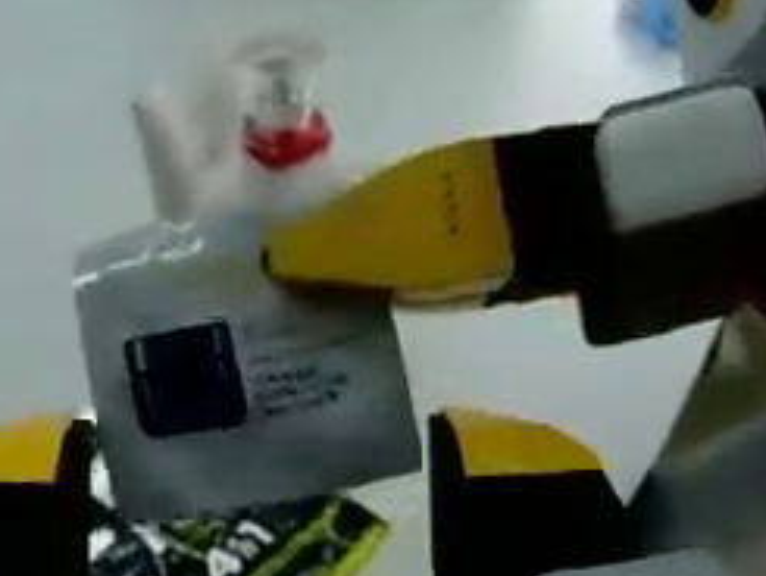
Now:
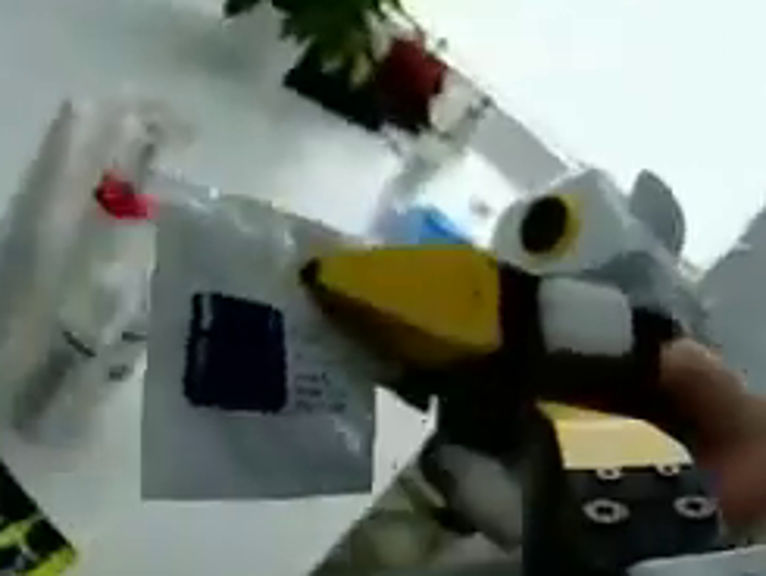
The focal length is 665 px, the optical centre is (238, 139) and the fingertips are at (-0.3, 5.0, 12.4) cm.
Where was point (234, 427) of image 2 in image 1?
[210, 447]
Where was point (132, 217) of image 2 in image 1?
[299, 160]
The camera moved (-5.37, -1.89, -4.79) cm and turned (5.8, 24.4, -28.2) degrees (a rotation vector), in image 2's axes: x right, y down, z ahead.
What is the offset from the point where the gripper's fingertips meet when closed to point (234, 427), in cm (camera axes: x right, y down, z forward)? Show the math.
Match in image 1: (210, 447)
Lens distortion: noticeable, but triangulation still works here
With the camera's turn undone = (210, 447) rotated by (-5.8, -24.4, 28.2) degrees = (-306, 454)
Shift in x = -306 − 234 = -540 px
Pixels from centre = -306 − 238 = -544 px
Depth = (focal length × move right − pixels from centre × move ahead) ÷ shift = (665 × (-5.37) − (-544) × (-4.79)) ÷ (-540) = (-3571.05 − 2605.76) ÷ (-540) = -6176.81 ÷ (-540) = 11.4 cm
Right of the camera ≈ -0.1 cm
Down from the camera ≈ 5.3 cm
Offset = (right, down, depth) − fingertips = (-0.1, 5.3, 11.4) − (-0.3, 5.0, 12.4) = (0.2, 0.3, -1.0) cm
Is that point where the fingertips would close? yes
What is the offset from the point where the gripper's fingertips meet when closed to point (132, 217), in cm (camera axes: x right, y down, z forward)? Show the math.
Match in image 1: (299, 160)
Lens distortion: small
With the camera's turn undone = (299, 160) rotated by (-5.8, -24.4, 28.2) degrees = (-18, 185)
Shift in x = -18 − 132 = -150 px
Pixels from centre = -18 − 238 = -256 px
Depth = (focal length × move right − pixels from centre × move ahead) ÷ shift = (665 × (-5.37) − (-256) × (-4.79)) ÷ (-150) = (-3571.05 − 1226.24) ÷ (-150) = -4797.29 ÷ (-150) = 32.0 cm
Right of the camera = (x − centre x) × depth ÷ focal length = (132 − 238) × 32.0 ÷ 665 = -5.1 cm
Down from the camera = (y − centre y) × depth ÷ focal length = (217 − 139) × 32.0 ÷ 665 = 3.8 cm
Offset = (right, down, depth) − fingertips = (-5.1, 3.8, 32.0) − (-0.3, 5.0, 12.4) = (-4.8, -1.2, 19.6) cm
Is that point where the fingertips would close? no
